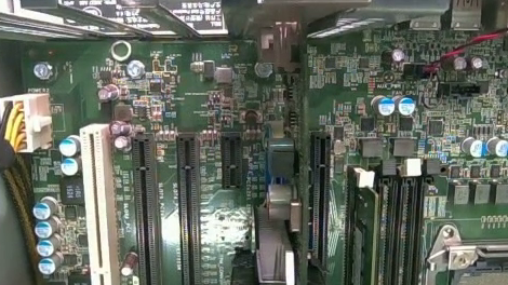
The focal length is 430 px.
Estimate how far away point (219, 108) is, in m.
0.200
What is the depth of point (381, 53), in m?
0.199
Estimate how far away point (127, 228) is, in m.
0.207
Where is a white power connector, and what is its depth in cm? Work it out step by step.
Position in the image: (36, 103)
Endpoints: (22, 94), (29, 151)
Apparent span = sqrt((29 - 22)^2 + (151 - 94)^2) = 57 px
True span ≈ 2.4 cm
Distance from the camera = focal length * true span / apparent span = 430 * 2.4 / 57 = 18.1 cm
